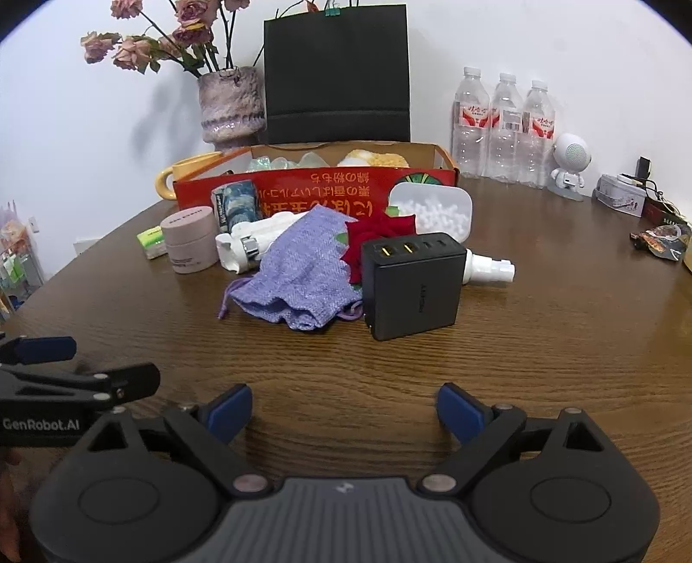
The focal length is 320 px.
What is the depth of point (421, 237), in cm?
18.8
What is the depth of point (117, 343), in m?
0.201
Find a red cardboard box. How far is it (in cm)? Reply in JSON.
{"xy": [346, 190], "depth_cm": 30.3}
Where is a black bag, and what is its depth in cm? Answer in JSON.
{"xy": [337, 74], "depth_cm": 41.8}
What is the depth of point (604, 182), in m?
0.473
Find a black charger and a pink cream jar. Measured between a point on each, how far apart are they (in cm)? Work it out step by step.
Black charger: at (411, 285), depth ≈ 17.6 cm
Pink cream jar: at (192, 244), depth ≈ 26.4 cm
Offset across the image ≈ 18.2 cm
Depth offset = 26.4 - 17.6 = 8.8 cm
Distance = √(offset across the image² + depth offset²) = √(18.2² + 8.8²) = 20.2 cm
